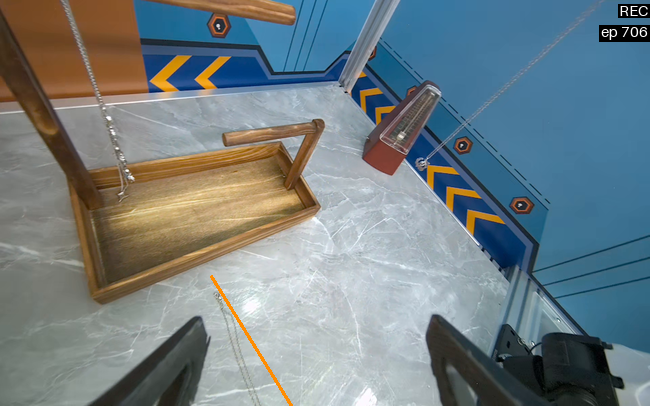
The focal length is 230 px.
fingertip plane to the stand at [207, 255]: 6.7 in
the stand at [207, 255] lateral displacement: left 5.6 in
